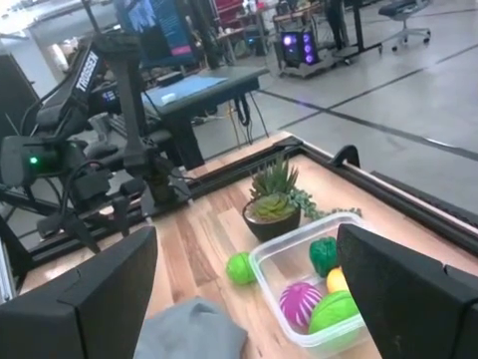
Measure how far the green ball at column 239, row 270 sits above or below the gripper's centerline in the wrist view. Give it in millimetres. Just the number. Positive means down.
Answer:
244
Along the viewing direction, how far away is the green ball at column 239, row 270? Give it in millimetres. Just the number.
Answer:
492
